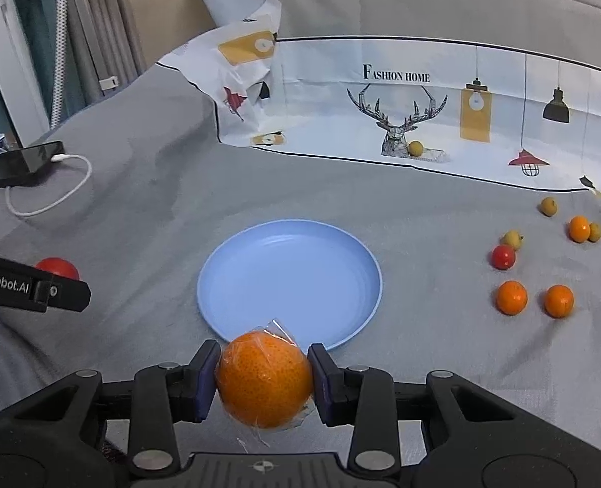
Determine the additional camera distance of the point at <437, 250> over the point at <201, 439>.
0.163 m
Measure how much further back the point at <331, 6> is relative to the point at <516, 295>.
0.247 m
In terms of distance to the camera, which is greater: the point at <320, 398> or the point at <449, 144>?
the point at <449, 144>
